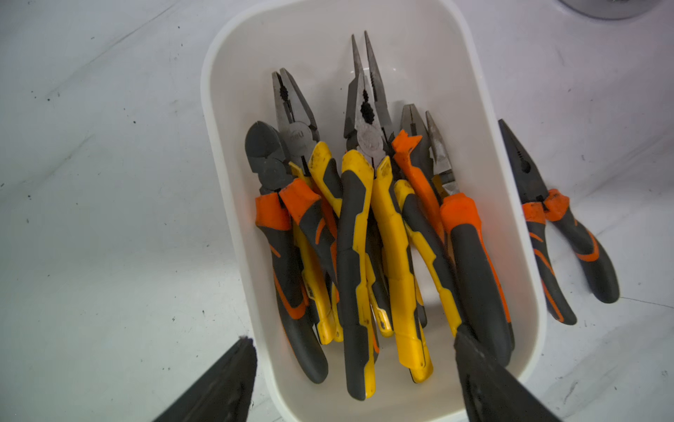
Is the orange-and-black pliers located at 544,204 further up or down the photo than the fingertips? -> Up.
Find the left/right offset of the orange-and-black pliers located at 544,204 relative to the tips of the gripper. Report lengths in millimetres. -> Right: 156 mm.
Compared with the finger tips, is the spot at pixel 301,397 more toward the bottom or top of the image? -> Bottom.
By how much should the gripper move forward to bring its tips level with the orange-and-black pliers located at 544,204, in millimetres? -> About 109 mm.
